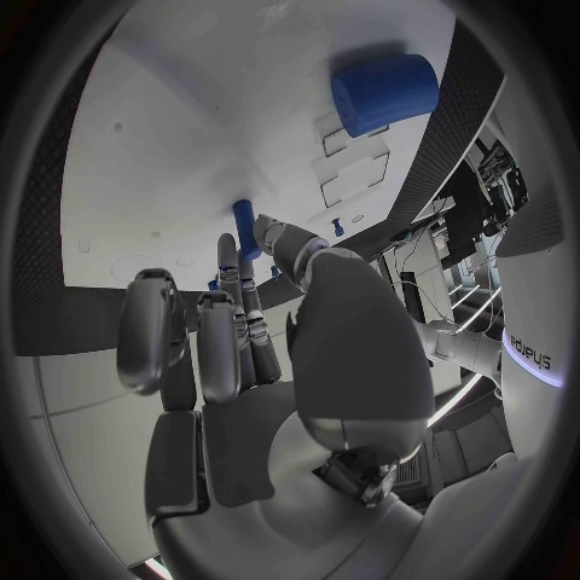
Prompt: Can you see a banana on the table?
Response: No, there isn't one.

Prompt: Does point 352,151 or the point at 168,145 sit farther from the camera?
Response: point 352,151

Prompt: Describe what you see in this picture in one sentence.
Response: A grey robotic hand reaches over a white tabletop, pinching a blue cylindrical object between its thumb and fingers, with a larger blue cylinder and a few small blue pieces also on the table.

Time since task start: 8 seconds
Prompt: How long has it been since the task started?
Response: 8 seconds

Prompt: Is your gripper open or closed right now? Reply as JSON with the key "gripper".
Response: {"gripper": "closed"}

